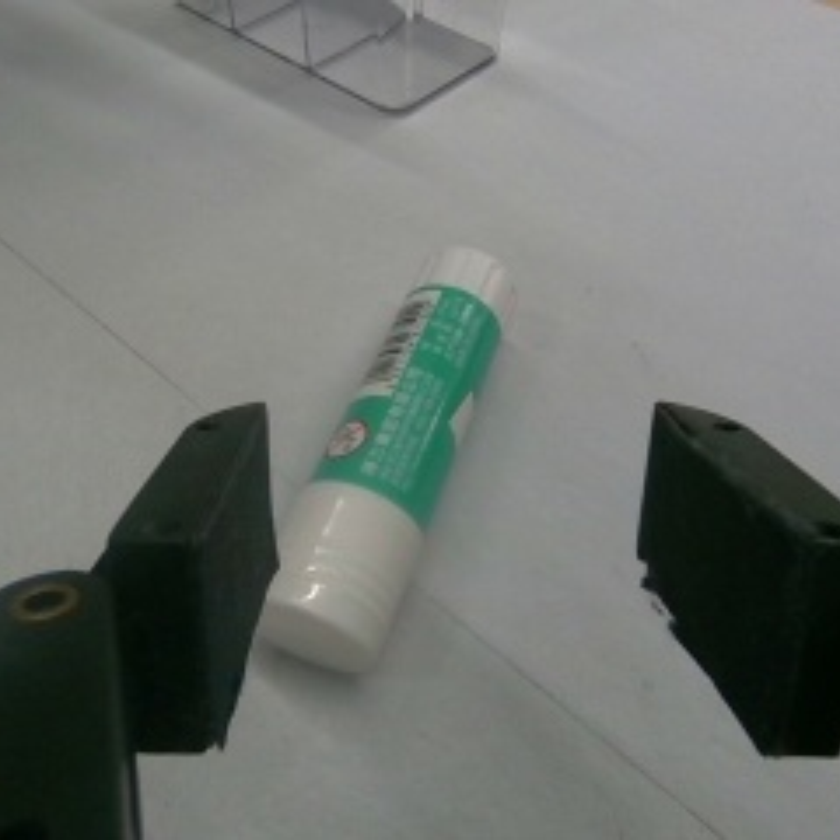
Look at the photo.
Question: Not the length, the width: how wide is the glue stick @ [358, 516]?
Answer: I'd say 2.3 centimetres.

